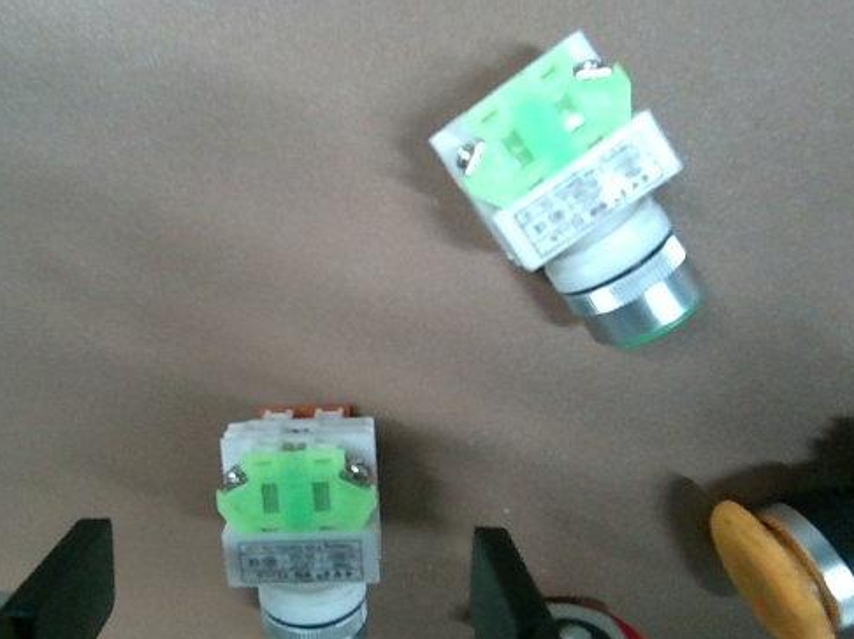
- which direction should the robot hand go, and how much, to face the green button @ (296,539) straight on
[inches]
- Right 0.1 inches, up 0.5 inches.
- State whether the yellow button @ (779,580) appears left or right of the gripper.
- Right.
- depth from camera for the green button @ (296,539)
[inches]
- Around 6.0 inches.
